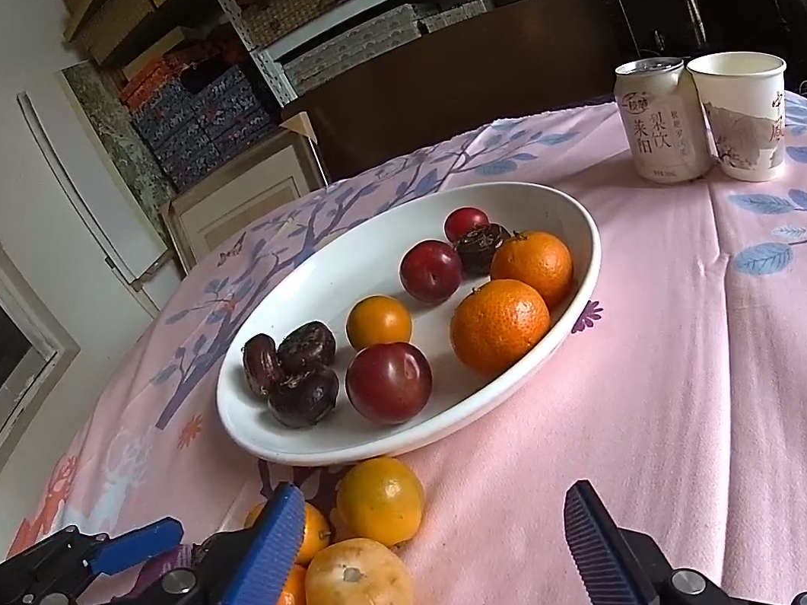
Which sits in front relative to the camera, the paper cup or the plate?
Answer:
the paper cup
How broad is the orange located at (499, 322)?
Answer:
45 mm
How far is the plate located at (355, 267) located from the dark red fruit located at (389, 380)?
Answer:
192 mm
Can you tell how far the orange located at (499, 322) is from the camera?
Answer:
197 mm
